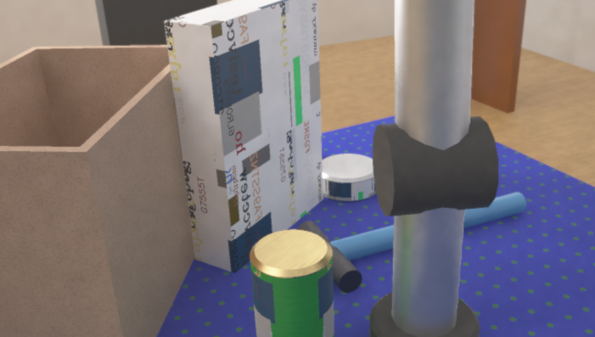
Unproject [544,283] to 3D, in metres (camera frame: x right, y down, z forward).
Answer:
(0.252, 0.118, 0.649)

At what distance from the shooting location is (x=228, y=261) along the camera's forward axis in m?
0.684

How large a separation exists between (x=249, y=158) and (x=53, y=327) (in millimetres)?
252

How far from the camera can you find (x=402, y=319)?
1.758 ft

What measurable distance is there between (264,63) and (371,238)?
0.223 meters

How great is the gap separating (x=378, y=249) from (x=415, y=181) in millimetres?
256

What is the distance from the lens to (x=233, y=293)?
0.655m

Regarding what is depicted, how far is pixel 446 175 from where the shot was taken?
0.459 metres

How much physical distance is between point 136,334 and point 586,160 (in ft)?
7.966

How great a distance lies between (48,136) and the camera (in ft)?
2.503

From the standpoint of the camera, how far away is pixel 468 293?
0.640m

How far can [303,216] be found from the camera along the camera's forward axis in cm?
79.2

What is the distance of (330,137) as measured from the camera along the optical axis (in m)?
1.019

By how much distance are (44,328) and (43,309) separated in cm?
2.0

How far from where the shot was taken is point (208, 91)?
603 mm

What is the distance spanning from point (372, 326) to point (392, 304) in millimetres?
26

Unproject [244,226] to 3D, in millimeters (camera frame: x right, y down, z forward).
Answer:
(-58, 62, 682)

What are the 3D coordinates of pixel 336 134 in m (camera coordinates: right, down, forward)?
(0.064, -0.055, 1.031)
